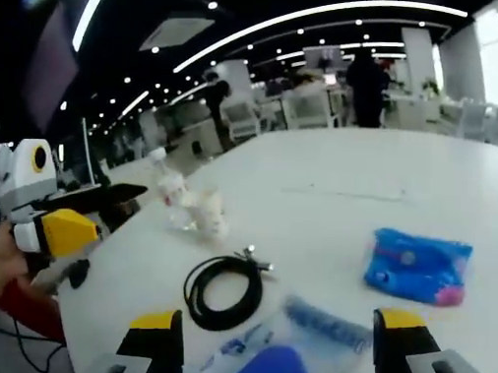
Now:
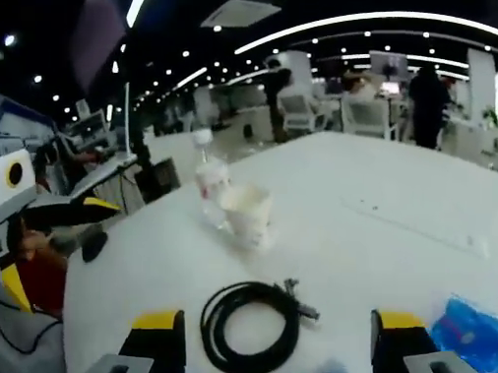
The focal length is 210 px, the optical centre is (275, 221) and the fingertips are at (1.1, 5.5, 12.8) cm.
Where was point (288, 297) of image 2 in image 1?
[248, 261]
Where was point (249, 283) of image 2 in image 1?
[216, 259]
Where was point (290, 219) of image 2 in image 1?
[242, 209]
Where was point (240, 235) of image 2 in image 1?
[202, 228]
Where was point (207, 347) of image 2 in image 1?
[193, 314]
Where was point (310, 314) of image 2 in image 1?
[266, 267]
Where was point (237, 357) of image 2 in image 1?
[218, 314]
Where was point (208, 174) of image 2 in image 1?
[168, 185]
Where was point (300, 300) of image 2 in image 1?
[257, 261]
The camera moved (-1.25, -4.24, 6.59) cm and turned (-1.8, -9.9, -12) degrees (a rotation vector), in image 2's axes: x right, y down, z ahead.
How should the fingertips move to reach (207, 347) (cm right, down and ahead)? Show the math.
Same point in image 1: (193, 314)
Lens distortion: too large to triangulate
Depth ≈ 18.0 cm
Right of the camera ≈ -7.1 cm
Down from the camera ≈ 13.1 cm
From the fingertips = (right, down, depth) - fingertips = (-7.1, 13.1, 18.0) - (1.1, 5.5, 12.8) = (-8.2, 7.6, 5.2) cm
If I closed now, would that point be between the fingertips? no
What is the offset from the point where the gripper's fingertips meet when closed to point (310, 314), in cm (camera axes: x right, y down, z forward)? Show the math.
Same point in image 1: (266, 267)
Lens distortion: too large to triangulate
Depth ≈ 19.3 cm
Right of the camera ≈ 3.5 cm
Down from the camera ≈ 9.3 cm
From the fingertips = (right, down, depth) - fingertips = (3.5, 9.3, 19.3) - (1.1, 5.5, 12.8) = (2.4, 3.8, 6.5) cm
If I closed now, would that point be between the fingertips? no
